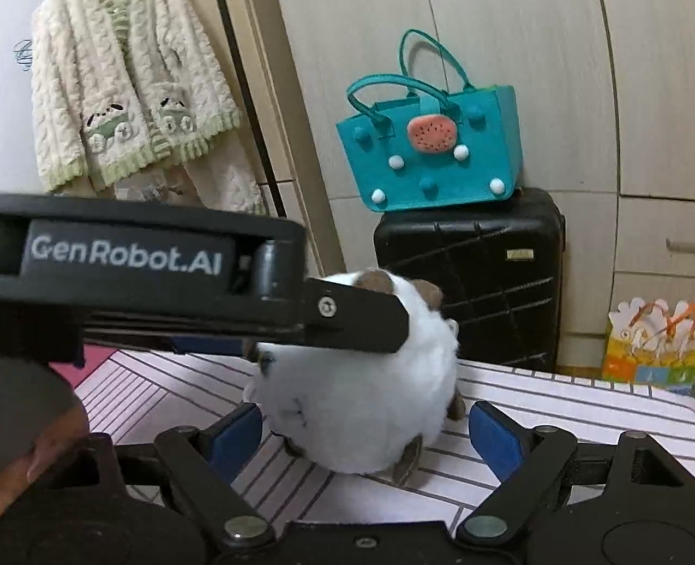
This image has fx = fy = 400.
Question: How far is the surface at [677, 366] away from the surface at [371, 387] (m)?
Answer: 0.928

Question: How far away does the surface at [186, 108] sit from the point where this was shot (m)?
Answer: 0.990

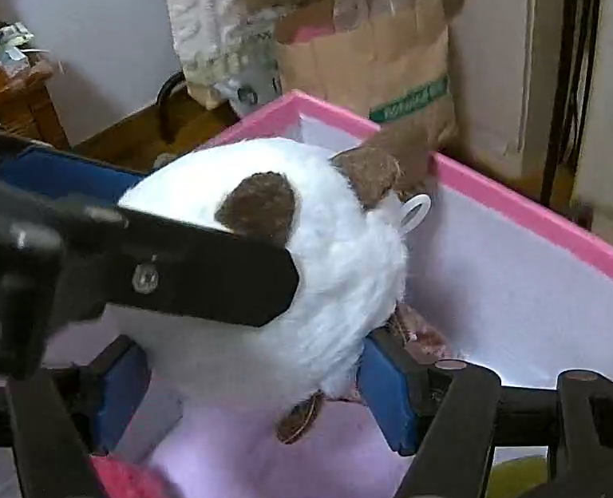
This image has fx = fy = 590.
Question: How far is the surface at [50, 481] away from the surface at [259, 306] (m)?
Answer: 0.069

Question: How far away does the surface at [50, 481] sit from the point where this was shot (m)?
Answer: 0.062

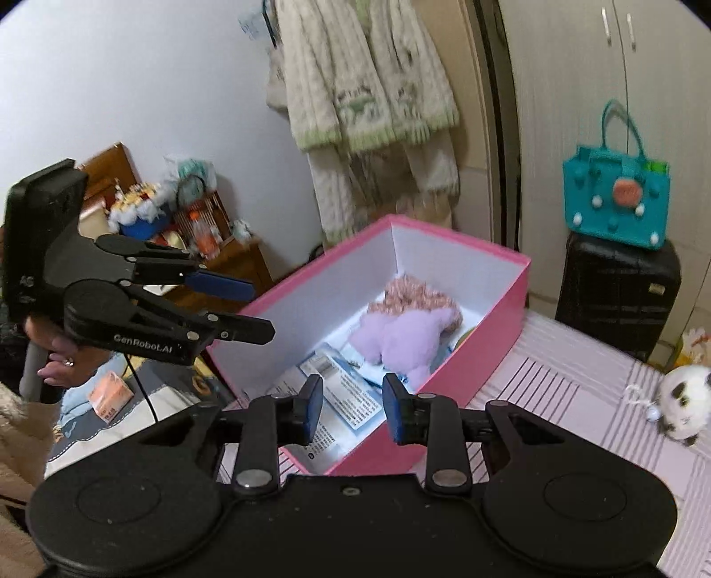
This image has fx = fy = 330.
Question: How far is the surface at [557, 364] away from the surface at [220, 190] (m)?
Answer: 1.417

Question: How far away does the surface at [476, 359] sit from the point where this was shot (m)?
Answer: 0.278

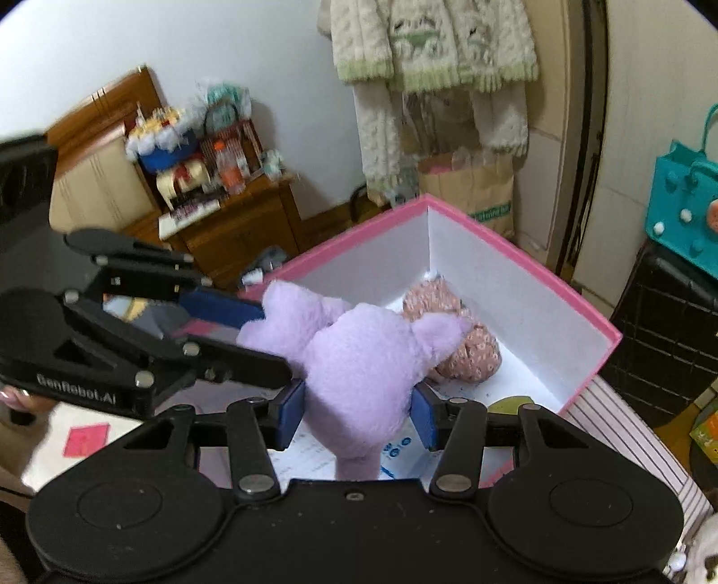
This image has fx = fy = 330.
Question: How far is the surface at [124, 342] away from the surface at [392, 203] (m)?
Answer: 1.241

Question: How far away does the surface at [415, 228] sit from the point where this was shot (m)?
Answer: 0.302

